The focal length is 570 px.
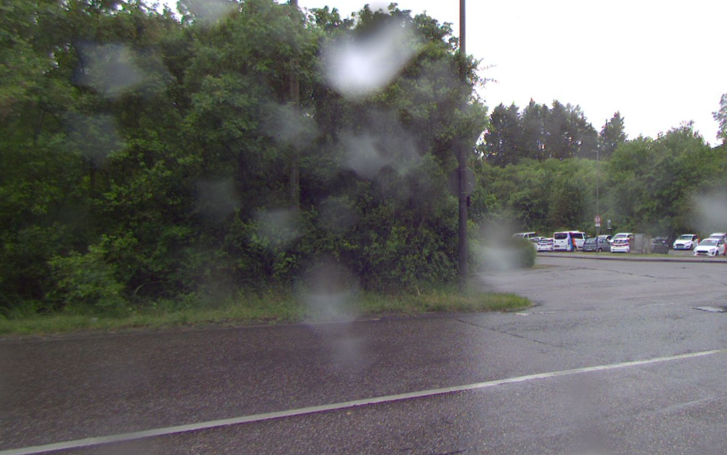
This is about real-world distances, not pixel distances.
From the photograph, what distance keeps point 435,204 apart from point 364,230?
1.77 m

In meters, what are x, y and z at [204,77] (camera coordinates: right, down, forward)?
(-2.45, -2.26, 9.36)

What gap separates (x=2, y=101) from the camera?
777 centimetres

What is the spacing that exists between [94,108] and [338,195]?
13.6ft

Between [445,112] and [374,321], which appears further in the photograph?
[445,112]

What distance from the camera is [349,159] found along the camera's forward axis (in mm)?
11525

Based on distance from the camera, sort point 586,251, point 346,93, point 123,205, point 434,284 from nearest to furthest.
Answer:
point 346,93
point 123,205
point 434,284
point 586,251

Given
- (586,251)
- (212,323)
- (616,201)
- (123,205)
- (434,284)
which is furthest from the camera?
(616,201)

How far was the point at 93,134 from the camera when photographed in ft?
31.8

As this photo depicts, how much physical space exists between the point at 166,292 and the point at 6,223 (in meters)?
2.59

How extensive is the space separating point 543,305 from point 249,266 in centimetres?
575

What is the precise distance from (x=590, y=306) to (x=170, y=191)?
7920 mm

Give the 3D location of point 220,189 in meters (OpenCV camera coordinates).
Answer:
(-2.52, -0.66, 10.67)

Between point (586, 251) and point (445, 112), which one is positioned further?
point (586, 251)

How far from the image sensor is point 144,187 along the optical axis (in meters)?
9.60

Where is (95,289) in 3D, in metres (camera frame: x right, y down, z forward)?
(-3.92, 0.89, 9.05)

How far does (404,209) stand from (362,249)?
1.36 m

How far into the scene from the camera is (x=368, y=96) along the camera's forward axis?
979cm

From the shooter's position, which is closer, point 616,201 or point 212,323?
point 212,323

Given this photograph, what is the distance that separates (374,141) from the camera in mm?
12159

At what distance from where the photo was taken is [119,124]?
11.6 m

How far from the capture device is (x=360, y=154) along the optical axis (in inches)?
441

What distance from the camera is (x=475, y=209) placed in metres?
31.2
